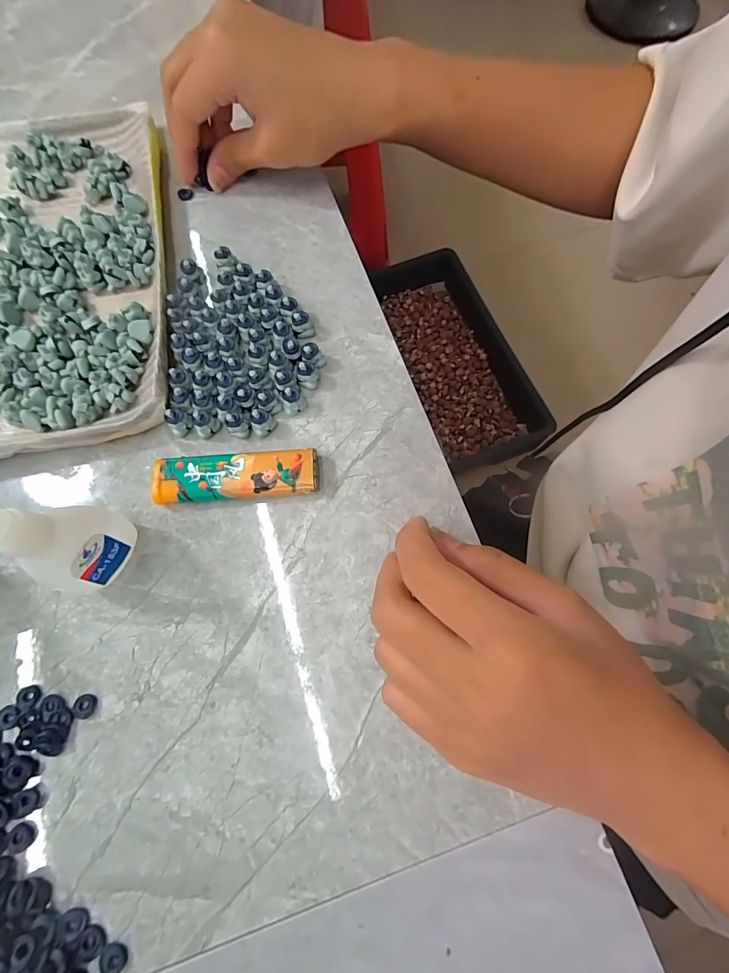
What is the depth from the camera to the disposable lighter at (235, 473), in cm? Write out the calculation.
Edges: (151, 483), (318, 470)
Actual span parallel to the image plane: about 8.2 cm
Span in the image = sqrt((318 - 151)^2 + (483 - 470)^2) = 168 px
Focal length: about 400 px
Depth = focal length * actual span / span in the image = 400 * 8.2 / 168 = 19.5 cm
